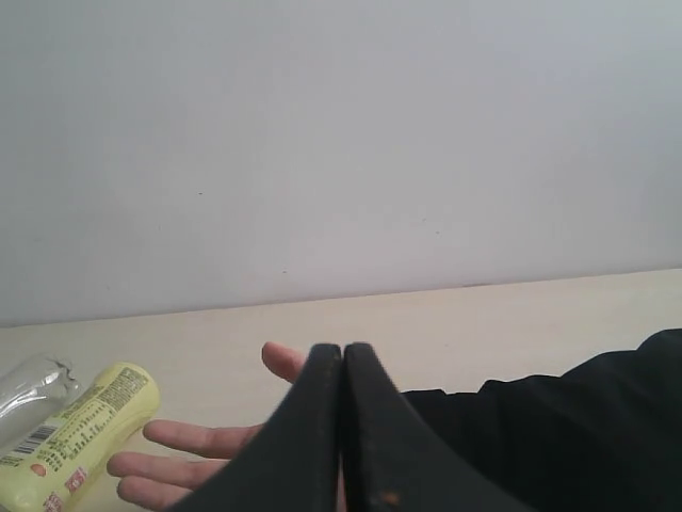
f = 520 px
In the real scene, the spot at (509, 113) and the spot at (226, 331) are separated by 0.436 m, point to point.
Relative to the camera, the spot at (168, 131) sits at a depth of 0.641 m.
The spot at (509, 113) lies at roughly 0.628 m from the camera.
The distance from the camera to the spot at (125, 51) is 0.607 m.
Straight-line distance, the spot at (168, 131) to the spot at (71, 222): 0.184 m.
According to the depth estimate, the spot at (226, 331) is 0.660 m from the camera.
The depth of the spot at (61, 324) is 0.727 m.
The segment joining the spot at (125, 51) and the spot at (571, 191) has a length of 0.562 m.
